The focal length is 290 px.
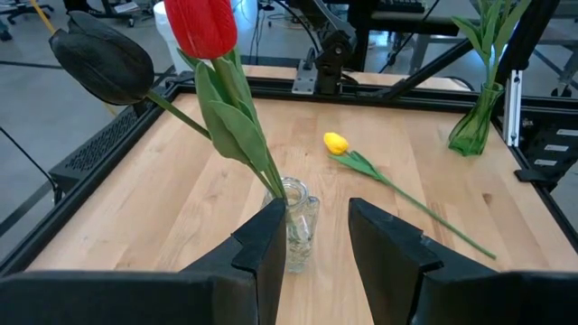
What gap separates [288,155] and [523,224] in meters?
0.39

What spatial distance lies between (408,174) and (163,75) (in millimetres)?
2762

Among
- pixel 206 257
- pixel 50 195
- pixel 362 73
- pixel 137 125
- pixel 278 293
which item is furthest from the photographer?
pixel 50 195

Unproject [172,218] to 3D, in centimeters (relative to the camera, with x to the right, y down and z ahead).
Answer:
(-18.0, 8.0, 44.4)

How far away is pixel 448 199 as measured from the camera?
0.47 metres

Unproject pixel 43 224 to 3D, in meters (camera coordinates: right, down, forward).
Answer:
(-0.354, 0.084, 0.413)

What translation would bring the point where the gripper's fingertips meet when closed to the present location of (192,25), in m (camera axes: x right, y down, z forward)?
(-0.064, -0.095, 0.048)

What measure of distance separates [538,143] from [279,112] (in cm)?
60.5

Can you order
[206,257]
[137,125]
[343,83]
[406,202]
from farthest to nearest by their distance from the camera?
1. [343,83]
2. [137,125]
3. [406,202]
4. [206,257]

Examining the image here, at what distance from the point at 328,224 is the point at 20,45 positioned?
463.6 cm

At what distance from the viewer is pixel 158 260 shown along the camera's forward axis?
0.39 meters

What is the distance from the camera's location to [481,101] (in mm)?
502

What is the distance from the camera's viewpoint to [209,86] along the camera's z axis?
179 mm

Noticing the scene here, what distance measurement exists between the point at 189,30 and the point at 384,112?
0.58 metres

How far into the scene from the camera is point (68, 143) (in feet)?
6.66

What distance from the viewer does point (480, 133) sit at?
532 millimetres

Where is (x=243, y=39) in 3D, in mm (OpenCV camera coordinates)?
(-539, -1416, 3276)

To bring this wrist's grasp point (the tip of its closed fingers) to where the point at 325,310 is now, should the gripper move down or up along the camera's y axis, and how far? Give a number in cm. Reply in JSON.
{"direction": "down", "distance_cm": 15.2}

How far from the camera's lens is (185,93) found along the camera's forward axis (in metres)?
0.73

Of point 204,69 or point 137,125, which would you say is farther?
point 137,125

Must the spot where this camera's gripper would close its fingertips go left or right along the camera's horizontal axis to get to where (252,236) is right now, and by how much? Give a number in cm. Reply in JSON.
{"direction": "left", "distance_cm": 2.0}

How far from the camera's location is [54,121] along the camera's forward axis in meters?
2.25

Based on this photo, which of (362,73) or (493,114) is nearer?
(493,114)

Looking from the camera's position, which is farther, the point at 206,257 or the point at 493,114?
the point at 493,114

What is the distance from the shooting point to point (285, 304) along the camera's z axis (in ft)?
1.15

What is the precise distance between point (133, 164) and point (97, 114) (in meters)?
2.22

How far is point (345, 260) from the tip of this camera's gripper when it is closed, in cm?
31.0
